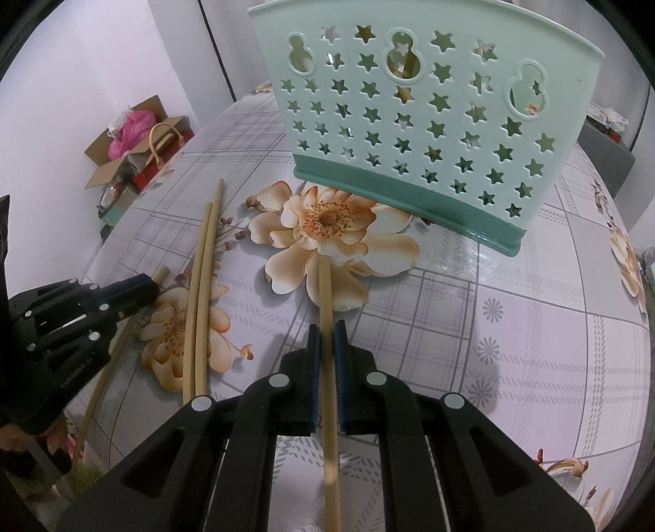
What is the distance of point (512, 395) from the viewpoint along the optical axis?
9.5cm

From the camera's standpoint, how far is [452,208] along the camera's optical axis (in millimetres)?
144

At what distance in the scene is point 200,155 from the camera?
266mm

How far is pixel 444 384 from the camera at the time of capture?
4.27 inches

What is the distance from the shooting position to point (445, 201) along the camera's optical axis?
0.469 feet

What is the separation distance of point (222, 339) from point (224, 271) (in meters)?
0.05

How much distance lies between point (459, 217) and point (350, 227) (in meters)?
0.07

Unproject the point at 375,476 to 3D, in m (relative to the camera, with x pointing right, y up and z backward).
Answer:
(0.024, -0.102, -0.089)

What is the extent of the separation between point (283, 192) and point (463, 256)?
0.476 feet

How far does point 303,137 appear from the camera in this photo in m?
0.17

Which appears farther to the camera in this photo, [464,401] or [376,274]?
[376,274]

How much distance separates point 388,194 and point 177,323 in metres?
0.17

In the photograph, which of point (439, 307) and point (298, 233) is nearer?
point (439, 307)

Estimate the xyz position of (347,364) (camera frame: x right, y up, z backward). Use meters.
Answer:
(0.008, -0.035, -0.087)

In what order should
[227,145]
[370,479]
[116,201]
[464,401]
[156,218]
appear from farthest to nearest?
[116,201]
[227,145]
[156,218]
[370,479]
[464,401]

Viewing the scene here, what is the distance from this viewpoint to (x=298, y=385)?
77 millimetres

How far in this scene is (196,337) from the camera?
14.0cm

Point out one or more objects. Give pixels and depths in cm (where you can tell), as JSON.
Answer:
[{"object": "grey box", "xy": [605, 151]}, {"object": "pink bag", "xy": [135, 138], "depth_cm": 76.0}, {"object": "mint-green star-holed utensil holder", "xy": [430, 122], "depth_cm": 10.7}, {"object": "flowered tablecloth", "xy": [491, 286], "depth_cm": 13.1}]
